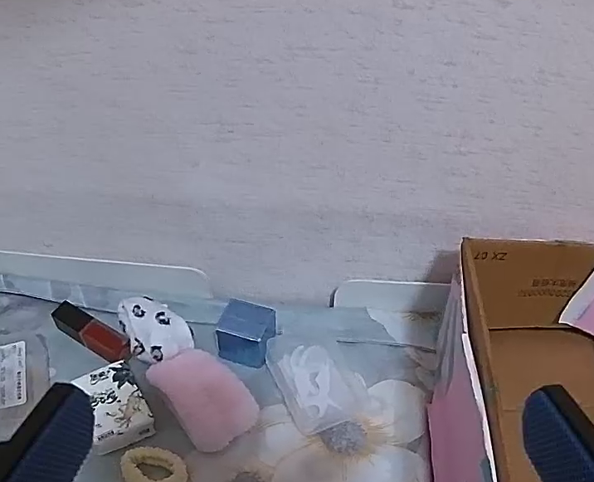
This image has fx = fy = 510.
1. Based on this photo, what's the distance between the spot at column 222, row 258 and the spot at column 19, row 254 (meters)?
0.198
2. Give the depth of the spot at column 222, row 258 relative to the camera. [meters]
0.408
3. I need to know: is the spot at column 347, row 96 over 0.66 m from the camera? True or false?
false
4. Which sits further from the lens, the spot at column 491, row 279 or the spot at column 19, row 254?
spot at column 19, row 254
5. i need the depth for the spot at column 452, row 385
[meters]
0.312
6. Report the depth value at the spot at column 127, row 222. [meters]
0.393
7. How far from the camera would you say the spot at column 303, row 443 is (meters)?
0.343
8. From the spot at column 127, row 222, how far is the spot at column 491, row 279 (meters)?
0.288
